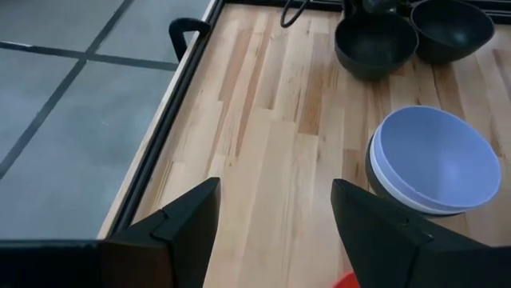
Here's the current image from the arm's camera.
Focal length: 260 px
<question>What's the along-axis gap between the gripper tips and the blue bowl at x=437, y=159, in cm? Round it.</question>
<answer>About 26 cm</answer>
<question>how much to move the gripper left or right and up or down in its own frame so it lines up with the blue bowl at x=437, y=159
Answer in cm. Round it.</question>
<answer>Right: 26 cm, down: 10 cm</answer>
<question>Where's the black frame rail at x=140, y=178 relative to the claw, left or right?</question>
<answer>Left</answer>
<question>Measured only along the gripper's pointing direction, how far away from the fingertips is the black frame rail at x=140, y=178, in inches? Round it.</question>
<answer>About 11 in</answer>
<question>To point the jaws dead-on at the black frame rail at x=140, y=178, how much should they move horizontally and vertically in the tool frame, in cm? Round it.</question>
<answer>Left: 21 cm, down: 14 cm</answer>
